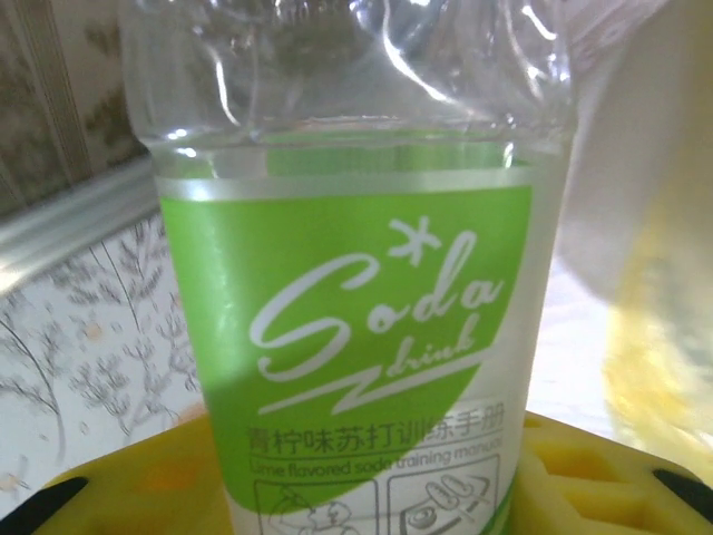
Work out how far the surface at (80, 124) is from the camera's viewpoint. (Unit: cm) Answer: 28.1 centimeters
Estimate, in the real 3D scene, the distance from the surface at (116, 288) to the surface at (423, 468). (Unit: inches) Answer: 11.3 inches
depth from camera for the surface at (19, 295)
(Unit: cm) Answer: 26.2 centimeters
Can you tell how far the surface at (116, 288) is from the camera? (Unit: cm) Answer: 28.6 centimeters
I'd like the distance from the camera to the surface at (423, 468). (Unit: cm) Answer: 5.5 centimeters
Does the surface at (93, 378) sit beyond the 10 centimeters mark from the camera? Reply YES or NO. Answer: YES
